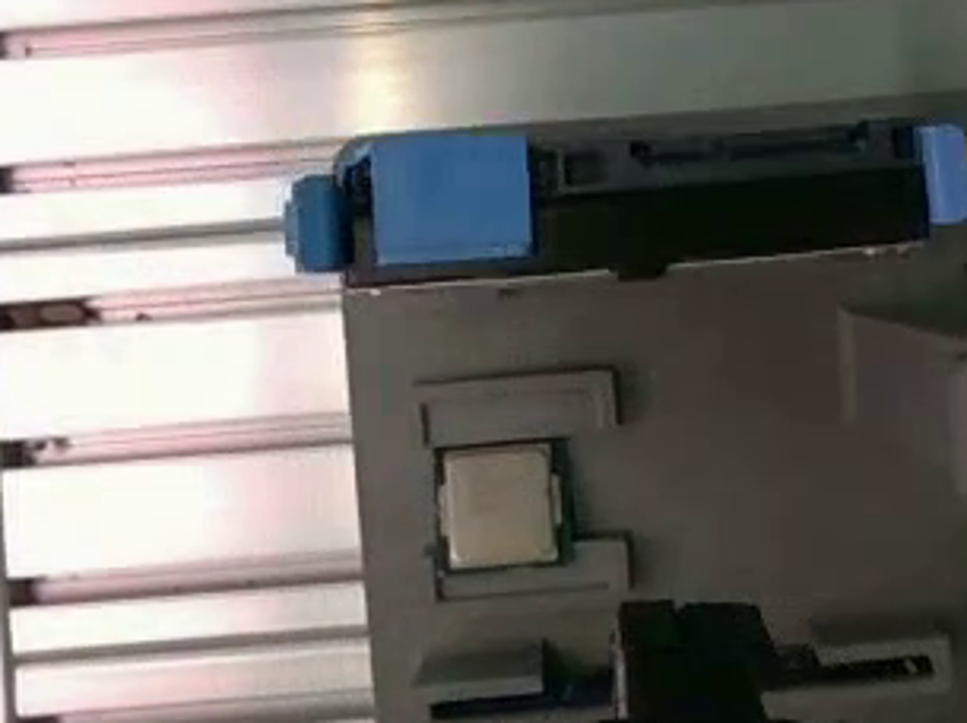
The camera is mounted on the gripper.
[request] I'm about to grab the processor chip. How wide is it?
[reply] 3.4 cm
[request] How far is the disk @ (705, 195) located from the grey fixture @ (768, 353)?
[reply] 15.7 cm
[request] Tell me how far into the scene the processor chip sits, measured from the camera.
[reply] 34.9 cm
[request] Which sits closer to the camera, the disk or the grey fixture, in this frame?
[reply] The disk
